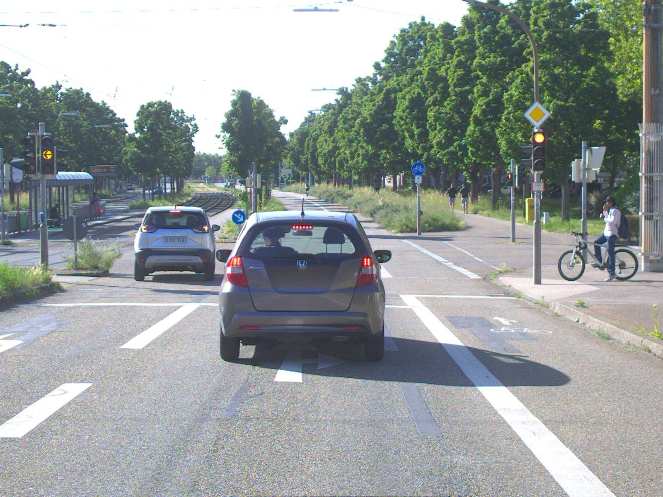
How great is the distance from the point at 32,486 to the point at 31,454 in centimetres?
92

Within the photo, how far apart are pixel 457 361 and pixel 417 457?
18.9 ft

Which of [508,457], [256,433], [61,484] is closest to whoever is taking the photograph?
[61,484]

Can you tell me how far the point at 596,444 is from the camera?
9345 mm

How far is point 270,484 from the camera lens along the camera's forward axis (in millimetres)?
7915

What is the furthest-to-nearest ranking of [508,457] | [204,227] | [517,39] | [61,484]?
[517,39], [204,227], [508,457], [61,484]

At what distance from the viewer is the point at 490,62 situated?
7579 centimetres

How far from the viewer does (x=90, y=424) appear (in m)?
10.1

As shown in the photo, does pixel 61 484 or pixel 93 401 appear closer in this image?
pixel 61 484

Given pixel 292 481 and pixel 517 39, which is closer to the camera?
pixel 292 481

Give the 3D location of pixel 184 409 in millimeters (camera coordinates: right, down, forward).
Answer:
(-1124, 1222, 10875)

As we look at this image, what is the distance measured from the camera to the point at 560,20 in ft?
211

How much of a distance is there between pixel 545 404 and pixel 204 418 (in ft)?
9.23

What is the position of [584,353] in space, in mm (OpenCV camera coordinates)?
(2796, 1159, 15656)

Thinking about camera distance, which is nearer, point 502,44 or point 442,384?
point 442,384

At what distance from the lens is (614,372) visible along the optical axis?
13.8 m

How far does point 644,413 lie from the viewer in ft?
35.8

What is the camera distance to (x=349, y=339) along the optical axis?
1385 centimetres

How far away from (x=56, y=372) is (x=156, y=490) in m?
5.75

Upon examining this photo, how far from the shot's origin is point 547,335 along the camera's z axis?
706 inches

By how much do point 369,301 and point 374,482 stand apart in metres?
5.79

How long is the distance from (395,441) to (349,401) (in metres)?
1.99

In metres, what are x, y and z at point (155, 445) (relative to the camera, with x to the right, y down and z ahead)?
(-1.16, 1.29, 9.36)
